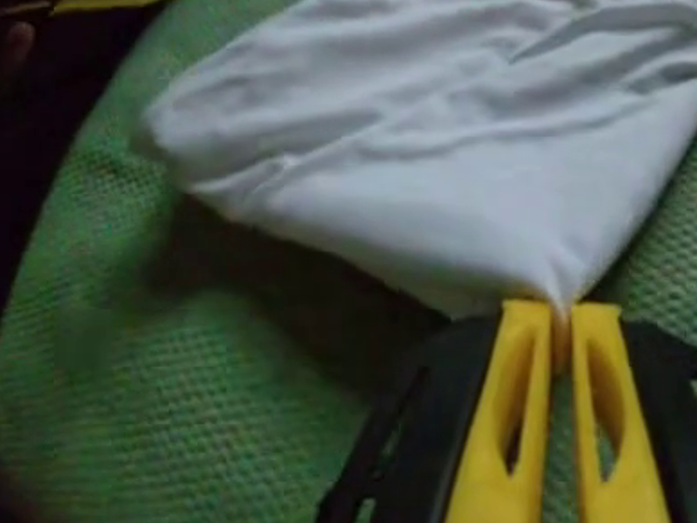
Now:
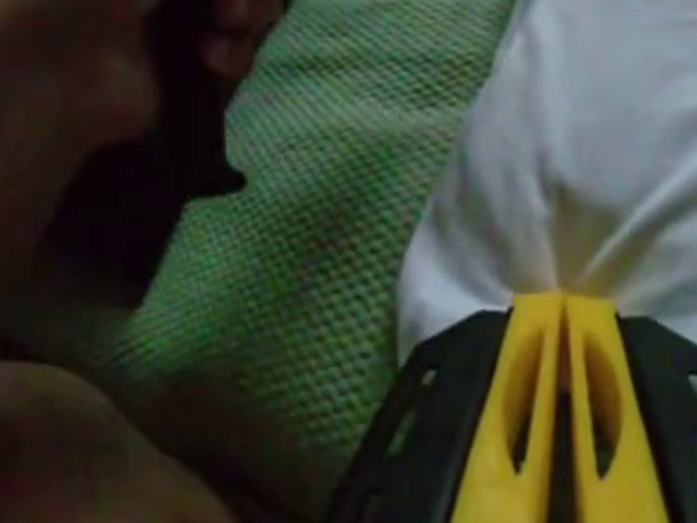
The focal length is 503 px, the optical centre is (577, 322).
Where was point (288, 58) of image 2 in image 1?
[97, 151]
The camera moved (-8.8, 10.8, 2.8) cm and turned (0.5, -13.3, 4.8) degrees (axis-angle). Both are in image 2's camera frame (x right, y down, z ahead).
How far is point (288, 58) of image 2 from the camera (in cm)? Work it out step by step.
In image 1: (97, 151)
Lens distortion: too large to triangulate
Estimated depth ≈ 33.7 cm
